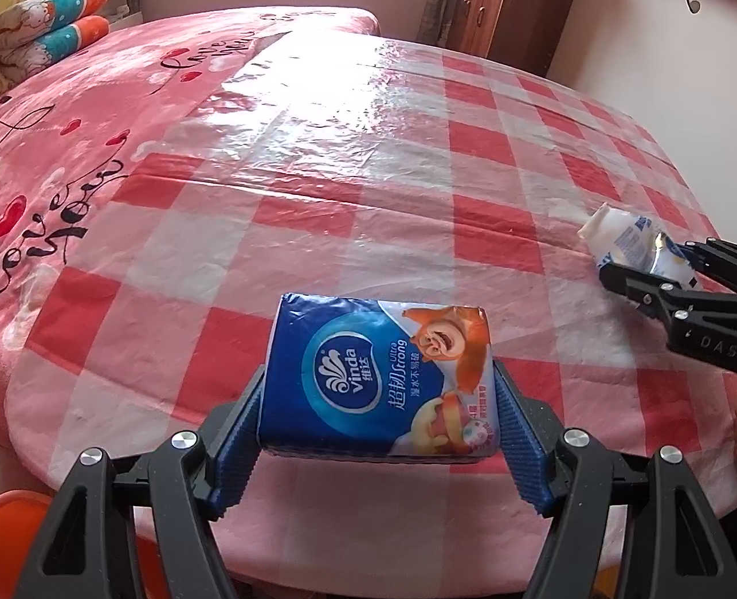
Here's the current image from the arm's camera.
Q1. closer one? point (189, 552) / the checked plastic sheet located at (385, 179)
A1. point (189, 552)

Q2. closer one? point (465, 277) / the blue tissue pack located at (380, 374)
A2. blue tissue pack located at (380, 374)

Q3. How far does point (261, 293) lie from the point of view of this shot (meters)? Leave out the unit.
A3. 0.163

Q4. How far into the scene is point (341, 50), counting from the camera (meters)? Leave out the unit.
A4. 0.369

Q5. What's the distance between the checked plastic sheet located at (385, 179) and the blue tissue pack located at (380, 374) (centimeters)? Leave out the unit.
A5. 15.3

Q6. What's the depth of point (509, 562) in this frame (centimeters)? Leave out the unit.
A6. 10.3

